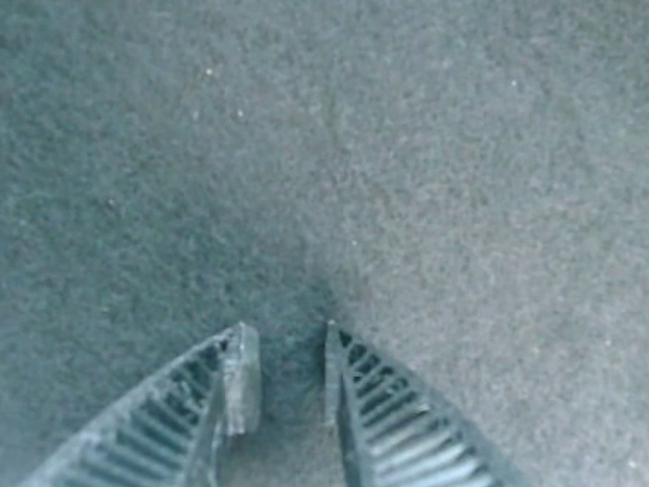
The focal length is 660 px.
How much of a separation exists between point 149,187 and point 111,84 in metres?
0.02

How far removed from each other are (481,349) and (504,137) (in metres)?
0.05

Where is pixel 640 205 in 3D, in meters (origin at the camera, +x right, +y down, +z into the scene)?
(0.071, -0.009, 0.151)

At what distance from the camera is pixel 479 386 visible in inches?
5.88

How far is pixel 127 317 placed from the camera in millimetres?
144

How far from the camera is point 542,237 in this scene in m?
0.15

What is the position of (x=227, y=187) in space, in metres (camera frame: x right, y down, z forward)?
(-0.021, -0.012, 0.146)

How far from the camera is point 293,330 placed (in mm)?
147

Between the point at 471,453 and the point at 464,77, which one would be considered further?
the point at 464,77

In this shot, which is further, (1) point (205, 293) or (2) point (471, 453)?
(1) point (205, 293)

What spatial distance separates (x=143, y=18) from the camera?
147mm

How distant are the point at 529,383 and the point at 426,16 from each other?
0.280 feet

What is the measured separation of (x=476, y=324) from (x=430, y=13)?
70 mm

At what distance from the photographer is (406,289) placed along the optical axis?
149mm

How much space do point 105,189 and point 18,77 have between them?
0.03 metres

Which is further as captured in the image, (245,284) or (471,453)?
(245,284)

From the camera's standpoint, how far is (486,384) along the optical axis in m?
0.15

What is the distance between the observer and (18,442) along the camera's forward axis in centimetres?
14.2

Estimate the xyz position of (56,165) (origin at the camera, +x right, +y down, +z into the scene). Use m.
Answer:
(-0.058, -0.017, 0.143)

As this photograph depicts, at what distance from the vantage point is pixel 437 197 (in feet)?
0.49

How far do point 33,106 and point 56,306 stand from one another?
44mm
